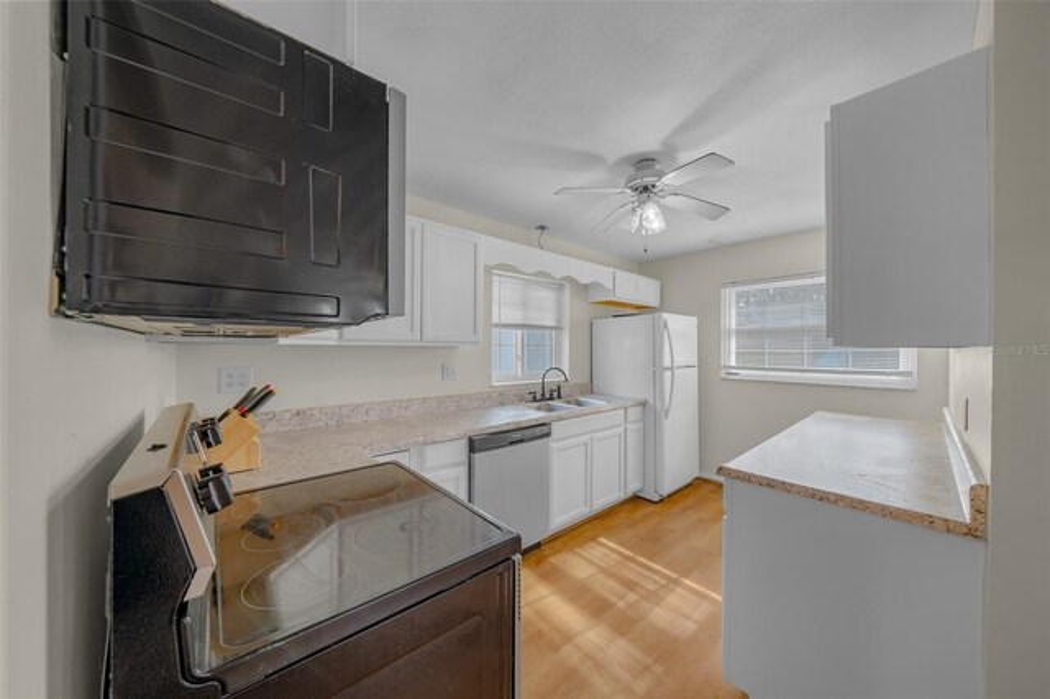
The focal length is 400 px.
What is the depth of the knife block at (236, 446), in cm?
137.0
